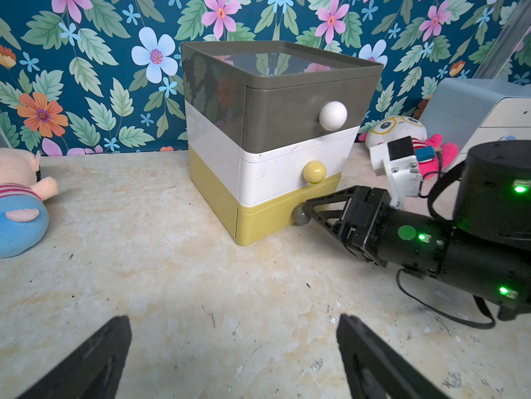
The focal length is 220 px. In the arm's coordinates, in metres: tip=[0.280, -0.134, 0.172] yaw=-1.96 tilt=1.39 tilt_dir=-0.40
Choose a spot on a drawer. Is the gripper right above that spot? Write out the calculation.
Drawer: pixel (274, 137)
Going straight down, the gripper lands: below the image
Gap right in the image ~ 0.038 m
Gap up in the image ~ 0.179 m
Image right, in the arm's axes = (cos(yaw), sin(yaw)) = (cos(-1.96), sin(-1.96)) = (-0.379, -0.925)
Image up, in the arm's axes = (-sin(yaw), cos(yaw)) = (0.925, -0.379)
Move = gap right * image right + gap up * image up = 0.038 * (-0.379, -0.925) + 0.179 * (0.925, -0.379) = (0.151, -0.103) m
New position = tip + move = (0.280, -0.134) + (0.151, -0.103) = (0.431, -0.237) m
Distance to move = sqrt(0.151**2 + (-0.103)**2) = 0.183 m
Lined up (within 0.02 m)? 0.183 >= 0.02, so no
